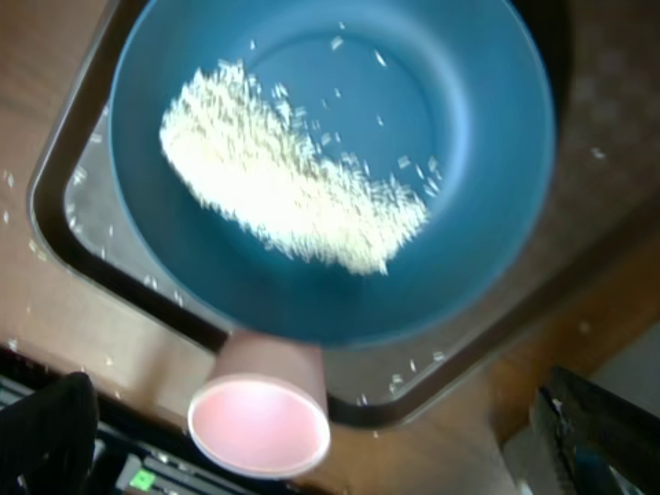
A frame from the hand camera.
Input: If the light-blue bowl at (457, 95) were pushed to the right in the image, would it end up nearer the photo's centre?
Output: No.
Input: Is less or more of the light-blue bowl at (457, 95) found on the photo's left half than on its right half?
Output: Less.
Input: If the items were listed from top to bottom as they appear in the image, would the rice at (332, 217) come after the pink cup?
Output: No.
